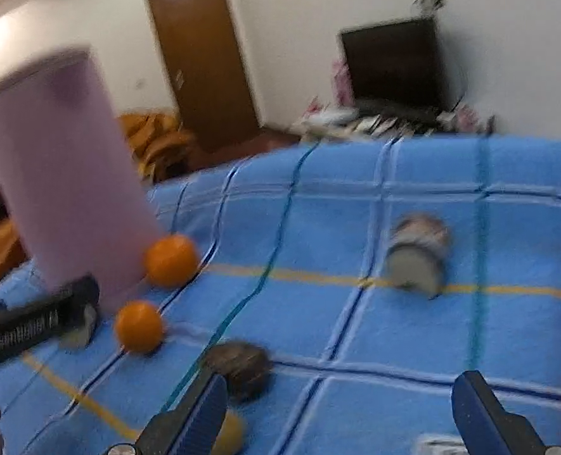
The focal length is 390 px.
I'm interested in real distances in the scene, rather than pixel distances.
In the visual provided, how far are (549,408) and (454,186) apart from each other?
175mm

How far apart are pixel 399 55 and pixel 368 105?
0.438 meters

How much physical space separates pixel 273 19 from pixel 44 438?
11.987 feet

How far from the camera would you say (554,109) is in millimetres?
1109

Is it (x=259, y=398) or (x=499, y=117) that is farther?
(x=499, y=117)

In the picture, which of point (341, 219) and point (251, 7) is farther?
point (251, 7)

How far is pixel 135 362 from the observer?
0.802 ft

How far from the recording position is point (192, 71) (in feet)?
13.467

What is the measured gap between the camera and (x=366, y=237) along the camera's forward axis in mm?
285

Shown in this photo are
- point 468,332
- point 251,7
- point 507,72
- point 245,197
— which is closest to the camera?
point 468,332

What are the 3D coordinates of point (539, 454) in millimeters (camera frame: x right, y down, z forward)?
(55, 49, 60)

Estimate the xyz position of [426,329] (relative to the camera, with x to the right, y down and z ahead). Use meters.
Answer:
(0.081, 0.057, 0.201)

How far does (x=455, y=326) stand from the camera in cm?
19.6

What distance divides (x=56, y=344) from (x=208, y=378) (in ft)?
0.882

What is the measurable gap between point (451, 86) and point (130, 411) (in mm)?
1777

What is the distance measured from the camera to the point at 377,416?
16.0cm

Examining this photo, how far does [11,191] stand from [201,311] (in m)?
0.202

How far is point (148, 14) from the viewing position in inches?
146.36

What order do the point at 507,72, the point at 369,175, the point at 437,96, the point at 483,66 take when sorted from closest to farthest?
the point at 369,175 → the point at 507,72 → the point at 483,66 → the point at 437,96

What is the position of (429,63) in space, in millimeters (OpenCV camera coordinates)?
(616, -733, 1498)

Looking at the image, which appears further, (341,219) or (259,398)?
(341,219)

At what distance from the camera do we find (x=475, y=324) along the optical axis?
0.192m

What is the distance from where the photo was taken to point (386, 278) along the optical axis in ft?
0.835
